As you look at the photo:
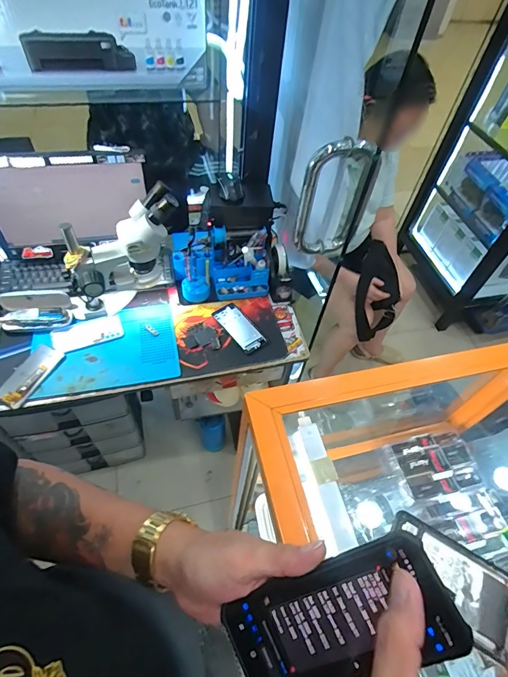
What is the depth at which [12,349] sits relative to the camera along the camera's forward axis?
2.938 ft

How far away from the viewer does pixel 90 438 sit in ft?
4.016

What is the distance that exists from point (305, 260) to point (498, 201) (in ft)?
3.571

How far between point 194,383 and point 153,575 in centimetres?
69.1

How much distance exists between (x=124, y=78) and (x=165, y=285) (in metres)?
0.497

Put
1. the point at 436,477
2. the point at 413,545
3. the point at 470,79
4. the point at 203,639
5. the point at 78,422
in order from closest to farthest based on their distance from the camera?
the point at 413,545 → the point at 203,639 → the point at 436,477 → the point at 78,422 → the point at 470,79

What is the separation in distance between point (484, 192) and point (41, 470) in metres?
1.902

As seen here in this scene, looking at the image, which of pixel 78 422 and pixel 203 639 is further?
pixel 78 422

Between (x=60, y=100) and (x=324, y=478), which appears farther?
(x=60, y=100)

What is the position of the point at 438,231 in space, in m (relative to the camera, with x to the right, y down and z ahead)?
(0.966, -0.558, 1.989)

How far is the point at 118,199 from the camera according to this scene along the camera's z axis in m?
0.879

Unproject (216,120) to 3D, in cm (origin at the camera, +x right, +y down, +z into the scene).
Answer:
(-17.0, -100.1, 174.2)

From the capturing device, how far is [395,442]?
2.274ft

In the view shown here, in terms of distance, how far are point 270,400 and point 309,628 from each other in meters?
0.229

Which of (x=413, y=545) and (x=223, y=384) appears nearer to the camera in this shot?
(x=413, y=545)

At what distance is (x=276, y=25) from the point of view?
0.776 m

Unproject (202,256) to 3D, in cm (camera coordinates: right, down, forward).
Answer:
(-14.2, -22.6, 104.7)

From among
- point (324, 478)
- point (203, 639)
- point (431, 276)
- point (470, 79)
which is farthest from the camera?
point (431, 276)

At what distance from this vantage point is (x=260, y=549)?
10.30 inches

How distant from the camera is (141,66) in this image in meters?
0.962

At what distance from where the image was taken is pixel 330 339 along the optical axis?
4.907 ft

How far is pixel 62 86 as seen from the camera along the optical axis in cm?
88.0

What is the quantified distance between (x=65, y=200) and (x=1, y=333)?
1.158ft
